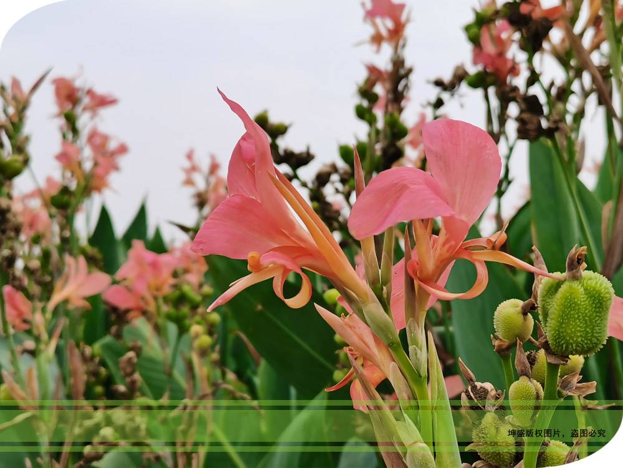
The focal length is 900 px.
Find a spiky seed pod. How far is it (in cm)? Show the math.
Position in the image: (575, 312)
Opposite edges: (568, 355), (583, 271)
Apparent span = √((583 - 568)² + (355 - 271)²) = 85 px
Actual span ≈ 2.9 cm
Distance = focal length × actual span / apparent span = 900 × 2.9 / 85 = 30.7 cm
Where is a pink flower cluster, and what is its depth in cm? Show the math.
Position in the image: (152, 277)
Opposite edges: (104, 299), (200, 256)
Apparent span = √((200 - 104)² + (299 - 256)²) = 105 px
Actual span ≈ 7.1 cm
Distance = focal length × actual span / apparent span = 900 × 7.1 / 105 = 60.9 cm
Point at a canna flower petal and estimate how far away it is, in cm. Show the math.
Position in the image: (462, 166)
Opposite edges: (445, 118), (480, 214)
Apparent span = √((480 - 445)² + (214 - 118)²) = 102 px
Actual span ≈ 3.7 cm
Distance = focal length × actual span / apparent span = 900 × 3.7 / 102 = 32.6 cm
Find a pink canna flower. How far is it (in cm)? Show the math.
Position in the image: (270, 225)
Opposite edges: (222, 94), (309, 296)
Apparent span = √((309 - 222)² + (296 - 94)²) = 220 px
Actual span ≈ 8.0 cm
Distance = focal length × actual span / apparent span = 900 × 8.0 / 220 = 32.7 cm
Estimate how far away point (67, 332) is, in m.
0.618
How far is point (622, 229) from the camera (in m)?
0.507
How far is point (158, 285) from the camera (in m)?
0.598
